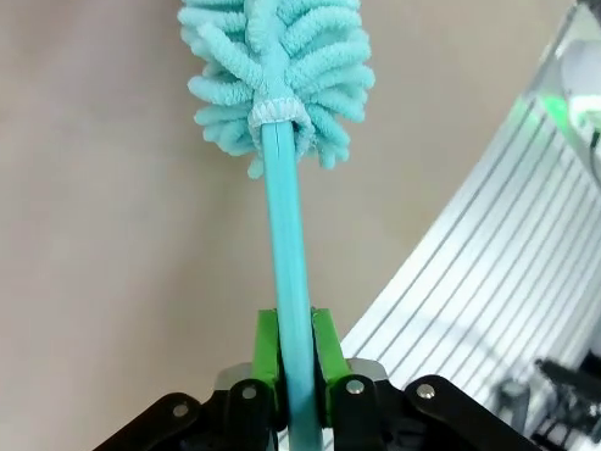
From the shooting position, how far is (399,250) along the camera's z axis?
1.193 ft

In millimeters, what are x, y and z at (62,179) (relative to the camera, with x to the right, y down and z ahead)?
(-169, -32, 283)

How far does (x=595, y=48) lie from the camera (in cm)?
51.9

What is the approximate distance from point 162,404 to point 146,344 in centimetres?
23.5

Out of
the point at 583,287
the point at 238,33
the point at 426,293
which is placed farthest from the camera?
the point at 583,287

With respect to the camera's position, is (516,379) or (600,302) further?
(600,302)

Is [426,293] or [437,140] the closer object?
[437,140]

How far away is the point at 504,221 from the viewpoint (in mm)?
570

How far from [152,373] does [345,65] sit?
0.911ft

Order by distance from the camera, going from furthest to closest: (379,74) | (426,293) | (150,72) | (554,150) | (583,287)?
(583,287) → (554,150) → (426,293) → (379,74) → (150,72)

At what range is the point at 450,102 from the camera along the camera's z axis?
0.365 meters

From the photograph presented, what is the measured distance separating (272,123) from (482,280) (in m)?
0.521

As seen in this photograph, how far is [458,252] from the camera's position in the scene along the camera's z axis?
55.3cm

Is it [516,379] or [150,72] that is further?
[516,379]

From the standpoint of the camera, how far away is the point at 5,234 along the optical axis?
0.898ft

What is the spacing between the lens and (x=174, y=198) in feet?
1.011

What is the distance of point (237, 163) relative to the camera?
0.318 m

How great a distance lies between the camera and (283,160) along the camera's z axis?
0.418ft

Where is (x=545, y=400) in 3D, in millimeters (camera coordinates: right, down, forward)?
(409, 290, 617)

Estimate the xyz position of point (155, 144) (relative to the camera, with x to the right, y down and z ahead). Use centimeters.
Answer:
(-10.3, -5.8, 30.0)

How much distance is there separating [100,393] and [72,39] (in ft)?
0.889

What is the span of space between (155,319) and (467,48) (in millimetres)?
355

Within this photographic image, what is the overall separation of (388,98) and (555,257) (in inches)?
17.49
